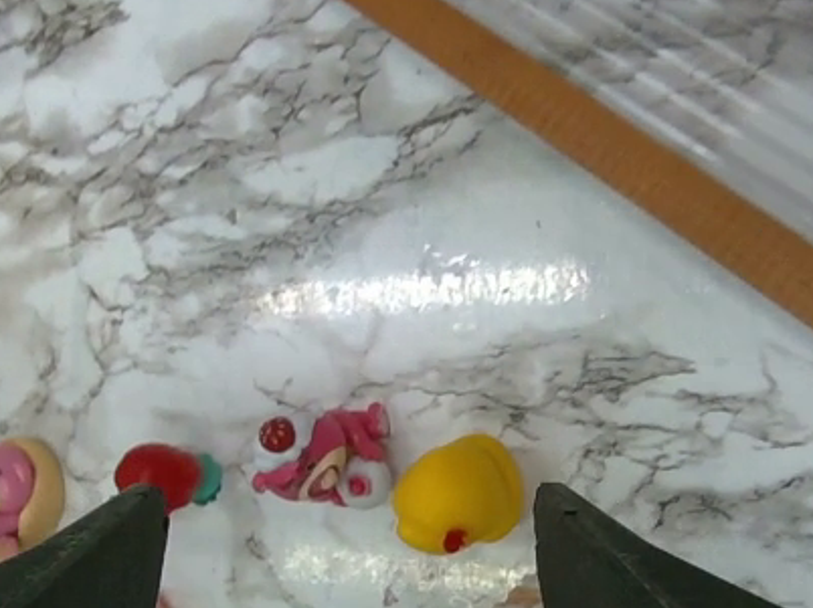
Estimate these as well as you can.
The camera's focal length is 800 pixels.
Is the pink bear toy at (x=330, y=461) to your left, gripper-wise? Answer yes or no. Yes
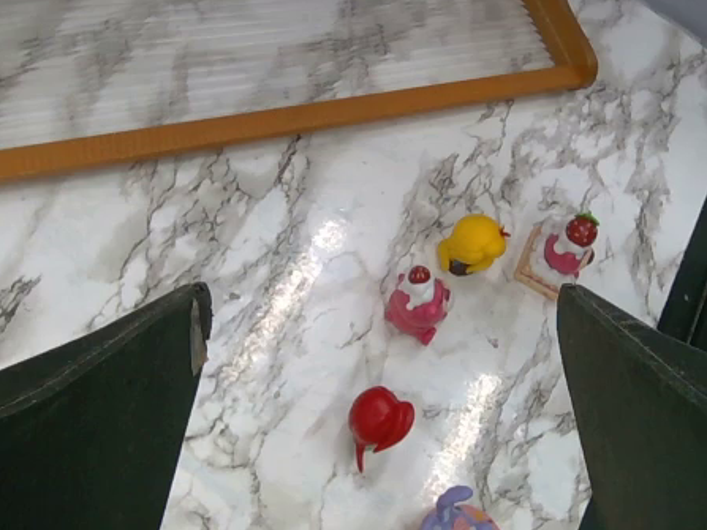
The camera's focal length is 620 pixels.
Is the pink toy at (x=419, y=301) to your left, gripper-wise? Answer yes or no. No
